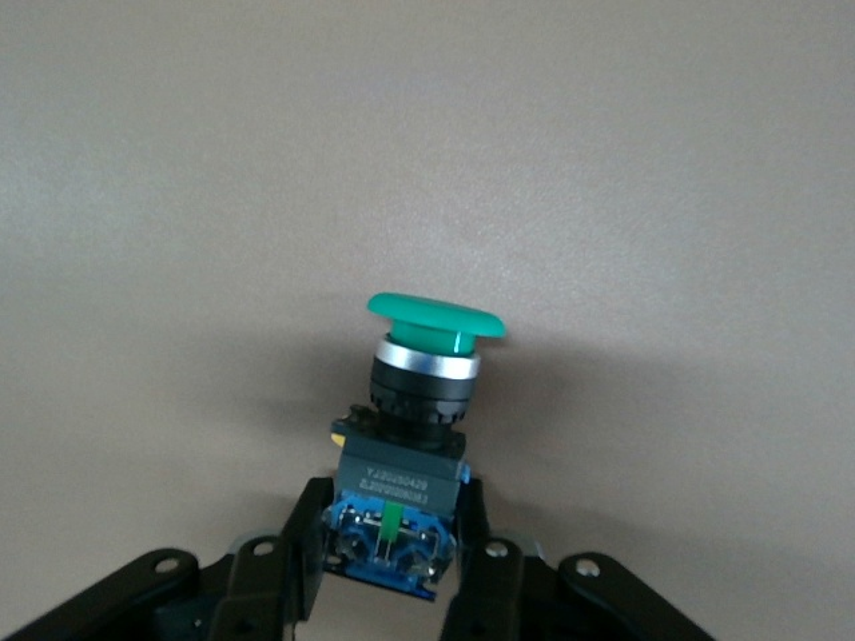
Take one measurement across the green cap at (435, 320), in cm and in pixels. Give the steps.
Physical size ≈ 1.4 cm
Opposite edges: (429, 353), (439, 301)
Size in the image = √((439 − 429)² + (353 − 301)²) = 53 px
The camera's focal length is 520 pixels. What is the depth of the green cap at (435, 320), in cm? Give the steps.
Depth = focal length × physical size / size in the image = 520 × 1.4 / 53 = 13.7 cm
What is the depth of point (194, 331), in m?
0.17
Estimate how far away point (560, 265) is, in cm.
16.0
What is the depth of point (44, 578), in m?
0.18
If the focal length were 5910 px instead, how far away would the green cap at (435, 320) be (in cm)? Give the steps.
Depth = focal length × physical size / size in the image = 5910 × 1.4 / 53 = 156.1 cm
